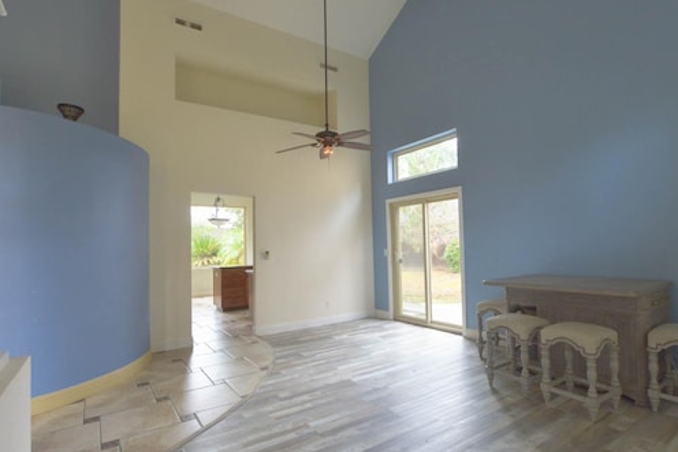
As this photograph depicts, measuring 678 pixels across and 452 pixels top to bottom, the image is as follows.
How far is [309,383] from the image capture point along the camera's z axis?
347 centimetres

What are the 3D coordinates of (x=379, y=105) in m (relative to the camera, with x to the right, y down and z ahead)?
(0.75, -2.20, 6.48)

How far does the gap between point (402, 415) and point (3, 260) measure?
339cm

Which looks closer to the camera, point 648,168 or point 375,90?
point 648,168

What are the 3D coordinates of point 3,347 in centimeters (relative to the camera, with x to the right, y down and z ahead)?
(-265, 97, 284)

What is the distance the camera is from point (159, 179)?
188 inches

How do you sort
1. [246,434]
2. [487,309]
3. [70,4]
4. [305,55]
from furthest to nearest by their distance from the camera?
[305,55] → [70,4] → [487,309] → [246,434]

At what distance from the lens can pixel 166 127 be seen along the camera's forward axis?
4856mm

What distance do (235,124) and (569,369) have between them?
514 cm

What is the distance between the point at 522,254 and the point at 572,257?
56cm

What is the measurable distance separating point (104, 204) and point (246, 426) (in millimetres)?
2493

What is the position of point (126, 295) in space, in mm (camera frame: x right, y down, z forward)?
(-2229, 738, 3751)

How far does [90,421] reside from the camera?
110 inches

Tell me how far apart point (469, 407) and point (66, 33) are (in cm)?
633

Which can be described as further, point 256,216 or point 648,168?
point 256,216

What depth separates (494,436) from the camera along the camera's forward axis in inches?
93.8

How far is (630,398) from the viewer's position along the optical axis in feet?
9.28

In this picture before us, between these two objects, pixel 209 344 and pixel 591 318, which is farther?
pixel 209 344

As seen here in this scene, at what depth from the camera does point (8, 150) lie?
2.90 metres

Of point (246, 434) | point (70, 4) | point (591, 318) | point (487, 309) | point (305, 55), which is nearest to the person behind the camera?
point (246, 434)

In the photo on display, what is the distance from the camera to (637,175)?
331cm

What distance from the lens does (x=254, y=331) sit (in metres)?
5.44

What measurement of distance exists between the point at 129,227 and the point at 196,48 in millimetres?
2885
